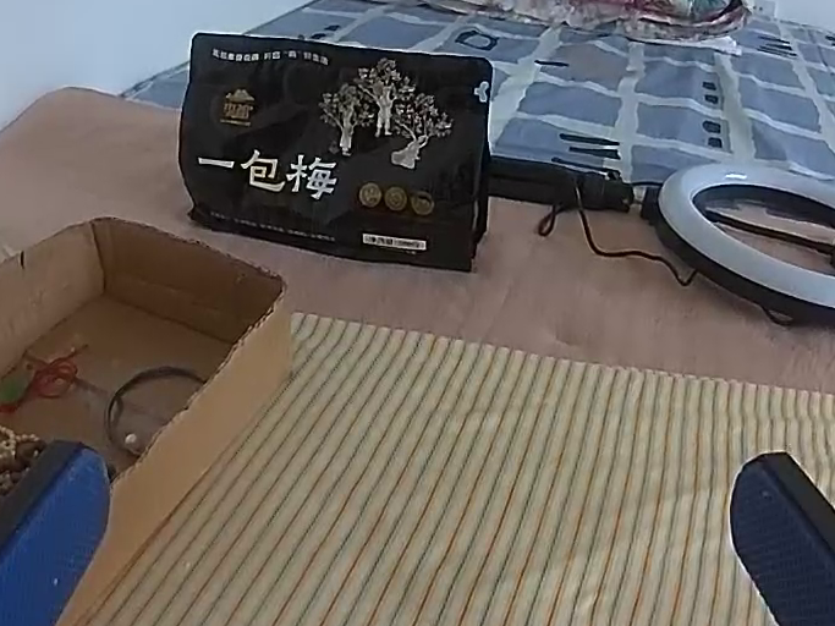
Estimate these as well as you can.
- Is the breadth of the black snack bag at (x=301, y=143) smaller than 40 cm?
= yes
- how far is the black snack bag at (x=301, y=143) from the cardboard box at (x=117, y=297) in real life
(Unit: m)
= 0.174
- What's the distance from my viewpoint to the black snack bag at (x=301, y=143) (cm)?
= 55.1
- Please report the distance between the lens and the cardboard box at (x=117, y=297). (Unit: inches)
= 19.1
